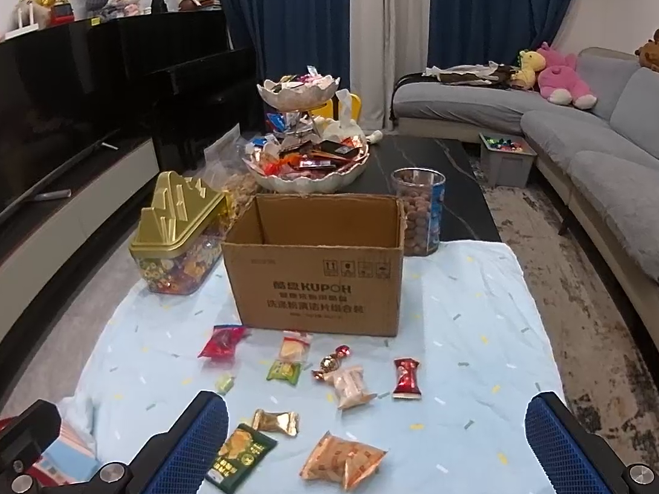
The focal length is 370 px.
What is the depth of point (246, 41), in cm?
236.6
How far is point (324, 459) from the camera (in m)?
0.356
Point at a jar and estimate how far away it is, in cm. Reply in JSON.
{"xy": [420, 215], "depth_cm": 64.2}
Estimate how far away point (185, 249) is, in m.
0.558
